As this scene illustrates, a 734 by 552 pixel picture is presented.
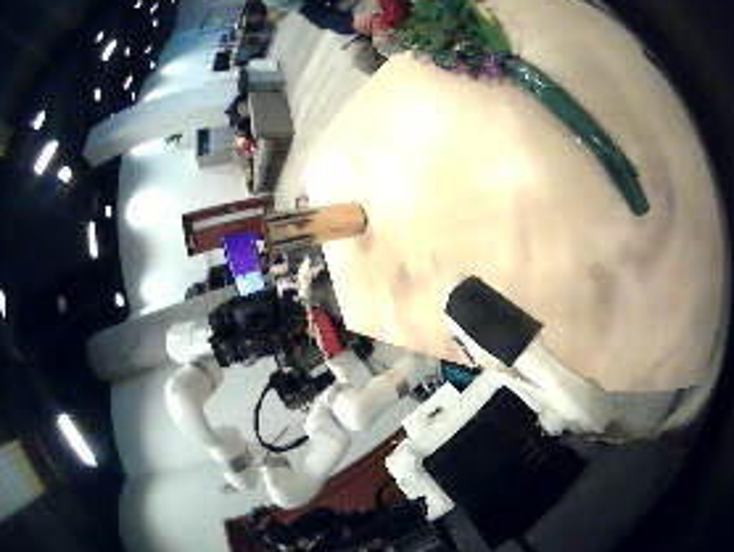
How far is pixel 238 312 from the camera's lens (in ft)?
0.796

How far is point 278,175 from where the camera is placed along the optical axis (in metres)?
3.365

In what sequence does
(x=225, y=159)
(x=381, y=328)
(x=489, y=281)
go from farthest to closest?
(x=225, y=159)
(x=381, y=328)
(x=489, y=281)

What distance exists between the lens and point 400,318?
58.7 centimetres

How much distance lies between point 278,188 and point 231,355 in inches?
159.56

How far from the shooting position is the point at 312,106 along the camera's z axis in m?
1.841

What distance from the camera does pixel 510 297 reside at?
0.308 m

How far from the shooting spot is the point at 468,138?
28.4 cm

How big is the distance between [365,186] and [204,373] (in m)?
0.566

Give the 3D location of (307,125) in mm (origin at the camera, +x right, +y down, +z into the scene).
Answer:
(-731, -1865, 2045)

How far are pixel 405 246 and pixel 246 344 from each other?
0.397 meters

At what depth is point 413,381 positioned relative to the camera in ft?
1.710

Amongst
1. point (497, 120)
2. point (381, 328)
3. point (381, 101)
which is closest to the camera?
point (497, 120)

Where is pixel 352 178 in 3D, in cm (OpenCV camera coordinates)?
(-4.4, -30.0, 57.6)

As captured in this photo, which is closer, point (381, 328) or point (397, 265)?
point (397, 265)

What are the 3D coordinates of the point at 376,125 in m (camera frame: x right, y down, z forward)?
(0.024, -0.386, 0.437)

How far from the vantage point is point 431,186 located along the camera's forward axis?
38.0cm

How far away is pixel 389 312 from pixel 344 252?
0.283 m

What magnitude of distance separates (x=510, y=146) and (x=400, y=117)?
0.852 feet

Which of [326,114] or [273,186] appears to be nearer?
[326,114]

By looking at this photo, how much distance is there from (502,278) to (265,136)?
10.304 ft

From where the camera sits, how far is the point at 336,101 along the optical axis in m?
1.513

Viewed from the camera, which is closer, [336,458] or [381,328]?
[336,458]
